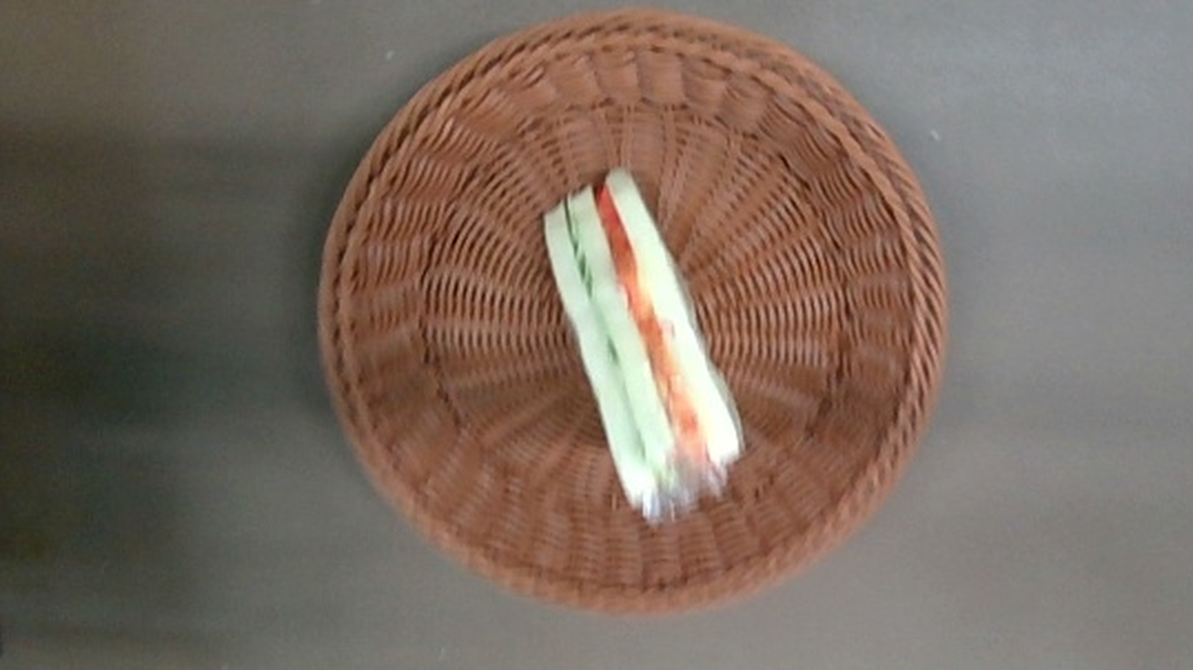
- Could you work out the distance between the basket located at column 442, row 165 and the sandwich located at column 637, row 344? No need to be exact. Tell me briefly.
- Roughly 13 cm in a straight line.
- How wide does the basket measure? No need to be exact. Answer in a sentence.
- My estimate is 29 cm.
